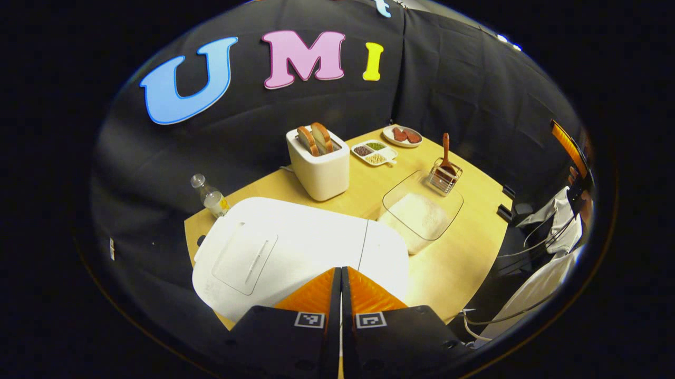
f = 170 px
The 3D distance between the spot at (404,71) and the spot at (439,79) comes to 274 mm.
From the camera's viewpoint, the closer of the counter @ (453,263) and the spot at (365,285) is the spot at (365,285).
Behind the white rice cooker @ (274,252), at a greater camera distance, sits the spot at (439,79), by 571 mm.
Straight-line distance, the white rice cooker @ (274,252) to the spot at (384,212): 249 mm.
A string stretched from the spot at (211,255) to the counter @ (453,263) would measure 509 mm.
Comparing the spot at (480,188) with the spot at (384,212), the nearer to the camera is the spot at (384,212).
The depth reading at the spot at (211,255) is 146 mm.
